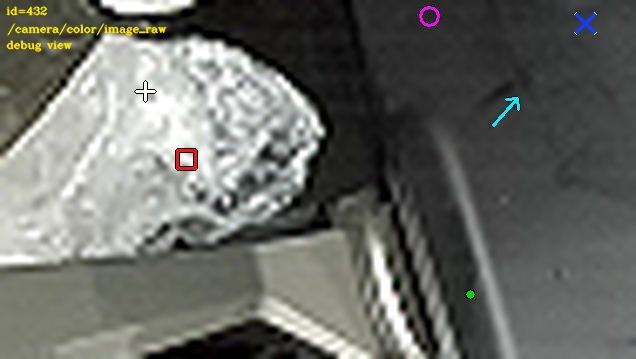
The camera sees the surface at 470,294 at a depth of 0.371 m.
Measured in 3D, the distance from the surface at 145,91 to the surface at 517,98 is 0.228 m.
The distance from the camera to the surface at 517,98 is 0.386 m.
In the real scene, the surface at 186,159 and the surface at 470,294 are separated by 0.189 m, point to point.
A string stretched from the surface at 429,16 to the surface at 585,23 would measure 0.102 m.
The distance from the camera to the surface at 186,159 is 0.311 m.
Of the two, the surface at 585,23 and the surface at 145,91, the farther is the surface at 585,23.
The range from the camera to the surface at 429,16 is 0.421 m.
